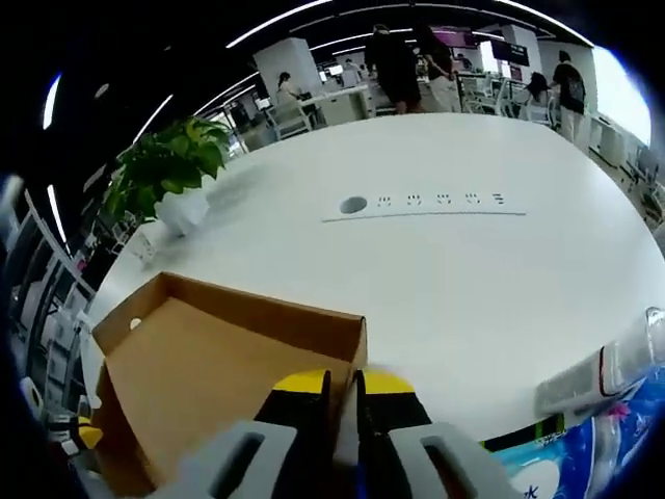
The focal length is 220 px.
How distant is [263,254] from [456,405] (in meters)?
0.290

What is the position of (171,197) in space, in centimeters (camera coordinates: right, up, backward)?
(-40.6, 16.8, -38.7)

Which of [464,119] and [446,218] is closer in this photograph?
[446,218]

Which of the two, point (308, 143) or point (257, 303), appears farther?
point (308, 143)

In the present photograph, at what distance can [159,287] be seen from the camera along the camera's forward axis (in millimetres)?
226

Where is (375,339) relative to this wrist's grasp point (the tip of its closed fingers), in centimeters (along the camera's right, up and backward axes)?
(1.7, -0.5, -4.9)

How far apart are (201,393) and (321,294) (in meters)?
0.153

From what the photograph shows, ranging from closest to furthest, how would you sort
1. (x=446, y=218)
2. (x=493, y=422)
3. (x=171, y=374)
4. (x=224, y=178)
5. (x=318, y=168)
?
1. (x=493, y=422)
2. (x=171, y=374)
3. (x=446, y=218)
4. (x=318, y=168)
5. (x=224, y=178)

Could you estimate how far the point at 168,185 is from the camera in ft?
1.067

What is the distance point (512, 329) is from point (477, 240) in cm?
10.7

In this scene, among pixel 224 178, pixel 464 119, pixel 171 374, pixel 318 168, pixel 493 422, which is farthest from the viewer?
pixel 224 178

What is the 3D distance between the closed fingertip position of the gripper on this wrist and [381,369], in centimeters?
4.5

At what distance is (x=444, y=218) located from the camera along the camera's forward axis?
0.799 feet

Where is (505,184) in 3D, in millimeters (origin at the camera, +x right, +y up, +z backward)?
(254, 129, -255)

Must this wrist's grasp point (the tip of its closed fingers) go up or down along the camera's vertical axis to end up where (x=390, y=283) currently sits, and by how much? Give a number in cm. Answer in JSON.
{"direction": "up", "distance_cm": 4.0}

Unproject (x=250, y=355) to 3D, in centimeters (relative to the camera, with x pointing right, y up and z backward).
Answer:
(-7.6, -7.3, -16.1)

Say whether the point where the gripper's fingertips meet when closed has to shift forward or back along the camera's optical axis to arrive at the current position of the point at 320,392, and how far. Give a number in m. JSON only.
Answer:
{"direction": "back", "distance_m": 0.047}

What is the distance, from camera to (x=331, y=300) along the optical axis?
215mm

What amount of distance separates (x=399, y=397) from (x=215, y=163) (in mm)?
591

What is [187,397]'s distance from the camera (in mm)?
127

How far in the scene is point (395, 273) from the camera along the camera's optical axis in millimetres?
214

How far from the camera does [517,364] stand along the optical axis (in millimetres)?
120

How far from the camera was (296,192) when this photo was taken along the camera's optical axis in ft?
1.299

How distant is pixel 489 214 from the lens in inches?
8.92

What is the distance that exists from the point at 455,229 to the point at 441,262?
0.055 metres

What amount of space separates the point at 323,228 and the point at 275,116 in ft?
9.885

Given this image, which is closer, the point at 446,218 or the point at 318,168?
the point at 446,218
